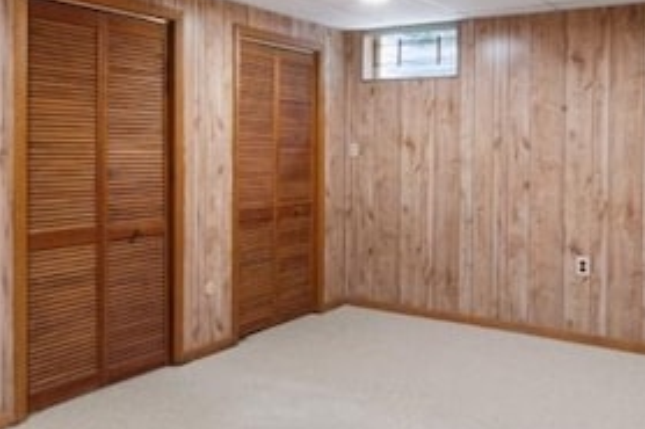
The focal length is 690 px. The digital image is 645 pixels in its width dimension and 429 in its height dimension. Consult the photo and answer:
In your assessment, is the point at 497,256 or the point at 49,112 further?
the point at 497,256

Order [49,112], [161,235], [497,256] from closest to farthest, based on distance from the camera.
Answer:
1. [49,112]
2. [161,235]
3. [497,256]

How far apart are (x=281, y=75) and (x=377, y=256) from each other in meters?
1.72

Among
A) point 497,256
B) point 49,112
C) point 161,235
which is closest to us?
point 49,112

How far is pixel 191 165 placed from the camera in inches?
172

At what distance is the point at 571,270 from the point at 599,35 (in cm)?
163

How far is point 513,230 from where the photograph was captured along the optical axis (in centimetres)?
506

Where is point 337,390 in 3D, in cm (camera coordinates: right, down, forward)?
(9, 97, 394)

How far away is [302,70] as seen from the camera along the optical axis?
5.34m

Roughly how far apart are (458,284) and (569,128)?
1452mm

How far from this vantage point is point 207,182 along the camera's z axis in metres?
4.49

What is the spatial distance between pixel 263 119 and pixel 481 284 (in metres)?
2.05

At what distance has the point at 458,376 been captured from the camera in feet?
13.7

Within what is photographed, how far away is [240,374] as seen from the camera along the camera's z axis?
421 cm

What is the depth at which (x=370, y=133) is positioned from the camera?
5.70m

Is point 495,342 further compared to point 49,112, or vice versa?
point 495,342

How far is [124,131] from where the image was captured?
395cm

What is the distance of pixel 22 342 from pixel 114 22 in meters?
1.77

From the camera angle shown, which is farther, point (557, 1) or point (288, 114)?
point (288, 114)

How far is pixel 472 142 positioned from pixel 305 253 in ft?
5.17

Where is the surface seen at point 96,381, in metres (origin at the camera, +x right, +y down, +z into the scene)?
(-1.25, 0.91, 3.92)

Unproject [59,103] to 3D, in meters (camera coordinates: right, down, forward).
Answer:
(-1.38, -0.59, 3.57)

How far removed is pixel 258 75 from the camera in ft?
16.0
